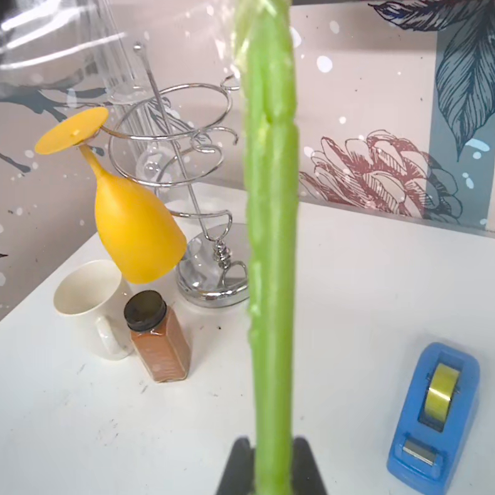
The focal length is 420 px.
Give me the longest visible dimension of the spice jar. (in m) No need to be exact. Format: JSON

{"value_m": 0.11}

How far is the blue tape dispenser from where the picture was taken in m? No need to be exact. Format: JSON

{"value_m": 0.37}

